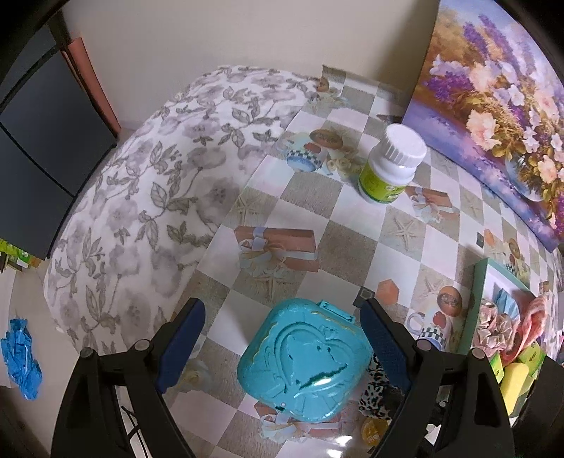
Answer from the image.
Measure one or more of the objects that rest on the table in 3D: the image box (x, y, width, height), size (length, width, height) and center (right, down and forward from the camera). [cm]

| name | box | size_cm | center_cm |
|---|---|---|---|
| white pill bottle | [358, 124, 69, 80] | [5.3, 5.2, 10.3] | [12.2, -7.0, 22.8] |

